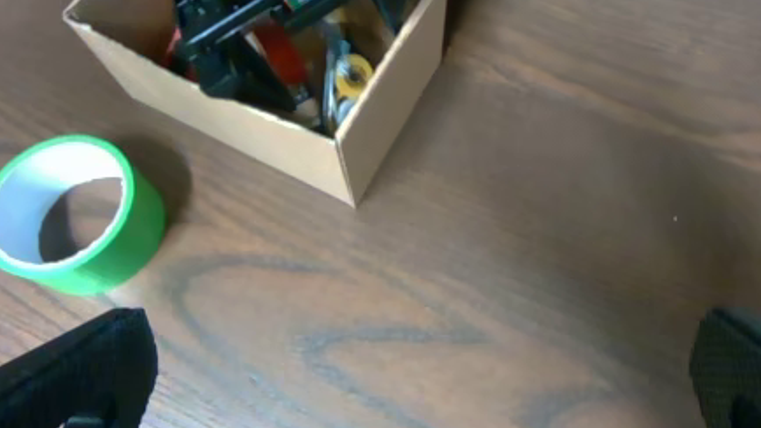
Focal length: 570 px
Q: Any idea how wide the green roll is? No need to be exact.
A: 10 cm.
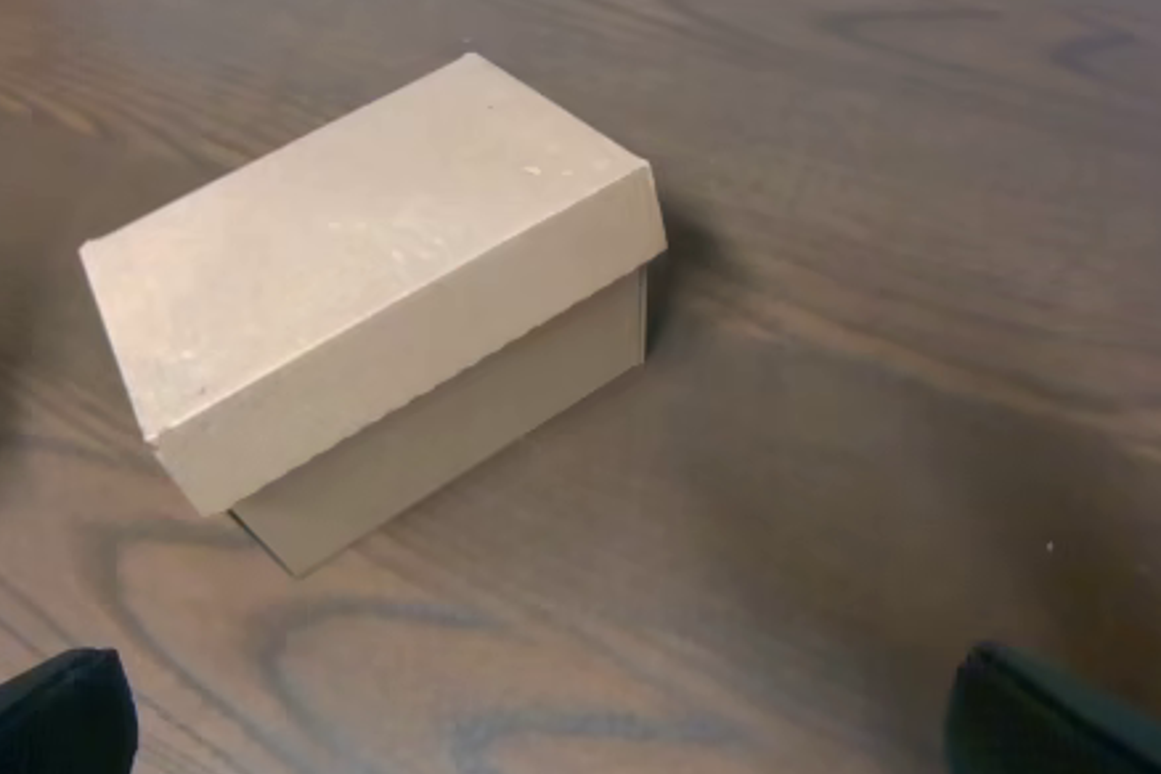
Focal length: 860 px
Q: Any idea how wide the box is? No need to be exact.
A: 19 cm.
